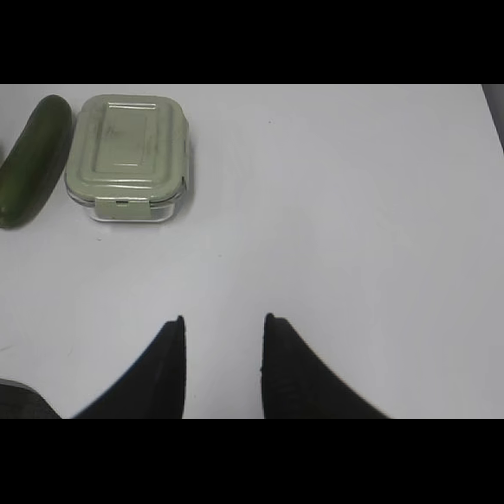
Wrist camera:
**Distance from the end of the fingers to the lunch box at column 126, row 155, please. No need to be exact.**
30 cm.

